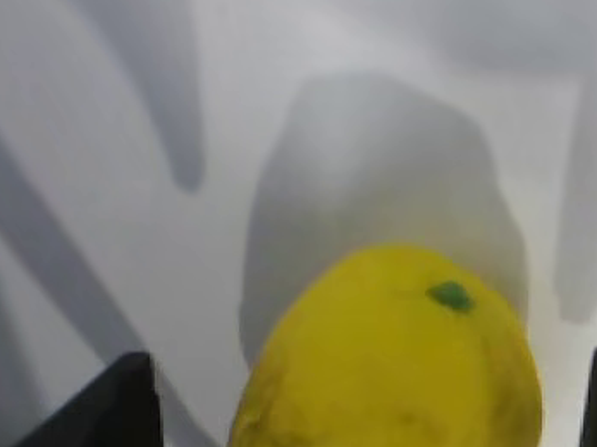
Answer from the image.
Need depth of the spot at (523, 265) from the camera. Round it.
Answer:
about 14 cm
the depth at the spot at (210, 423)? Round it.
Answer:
about 18 cm
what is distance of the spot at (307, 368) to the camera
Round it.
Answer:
about 12 cm
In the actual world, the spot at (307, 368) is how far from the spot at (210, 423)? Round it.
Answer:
about 7 cm
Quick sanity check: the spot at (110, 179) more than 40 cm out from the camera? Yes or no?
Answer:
no
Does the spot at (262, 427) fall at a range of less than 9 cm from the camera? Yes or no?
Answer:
no
